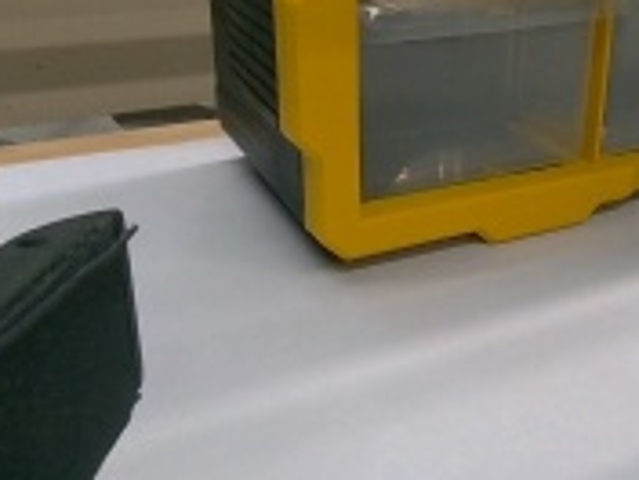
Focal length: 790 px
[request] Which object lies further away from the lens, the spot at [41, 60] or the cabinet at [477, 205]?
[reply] the spot at [41, 60]
